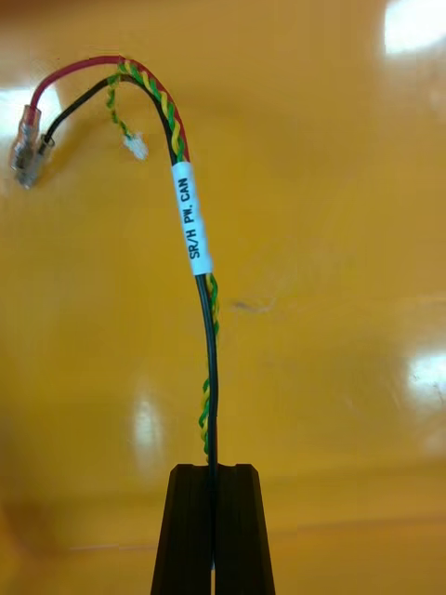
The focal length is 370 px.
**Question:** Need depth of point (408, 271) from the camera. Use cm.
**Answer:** Roughly 15.0 cm.

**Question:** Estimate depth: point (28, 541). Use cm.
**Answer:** Roughly 21.5 cm.

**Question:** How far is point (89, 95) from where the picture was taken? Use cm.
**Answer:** Roughly 12.9 cm.

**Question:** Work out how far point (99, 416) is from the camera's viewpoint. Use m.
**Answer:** Roughly 0.180 m.

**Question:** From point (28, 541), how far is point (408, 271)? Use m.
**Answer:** Roughly 0.255 m.

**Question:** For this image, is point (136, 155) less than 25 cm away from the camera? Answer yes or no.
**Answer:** Yes.

